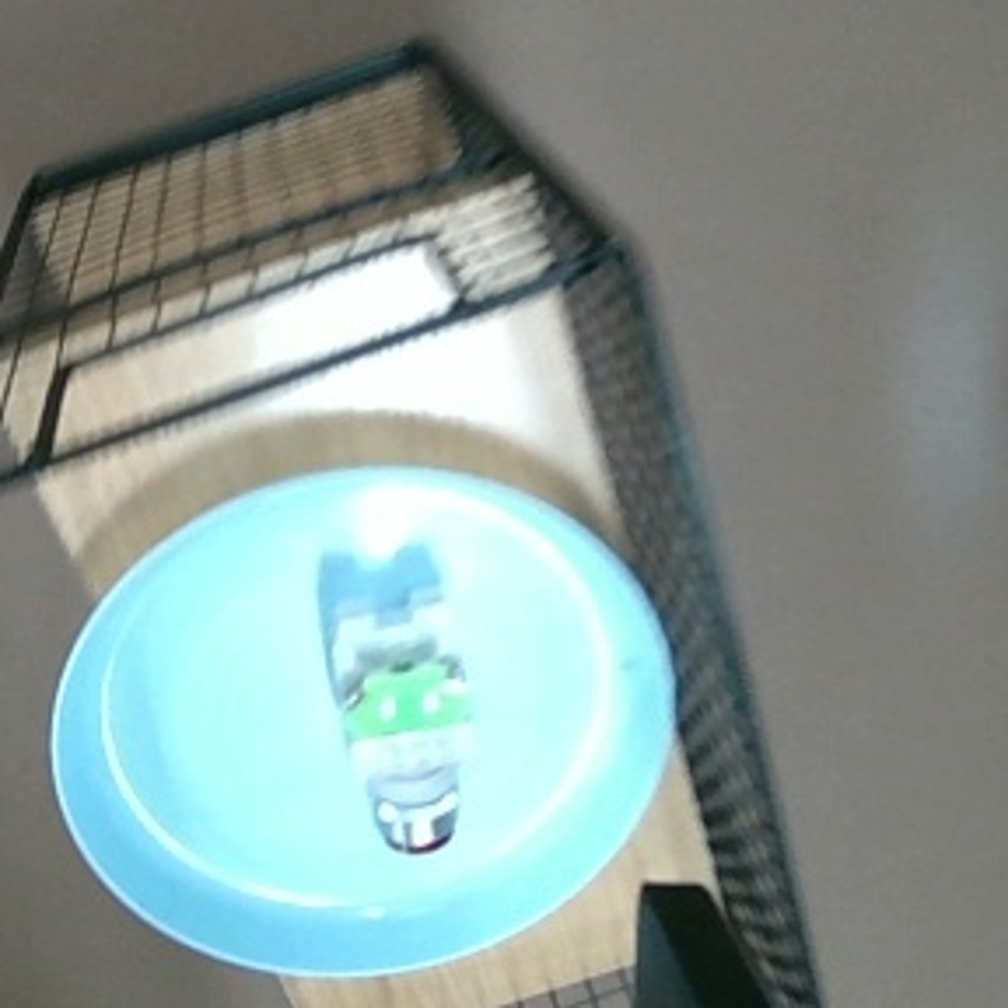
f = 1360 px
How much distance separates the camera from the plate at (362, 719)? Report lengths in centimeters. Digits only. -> 38.2
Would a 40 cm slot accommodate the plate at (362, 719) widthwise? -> Yes
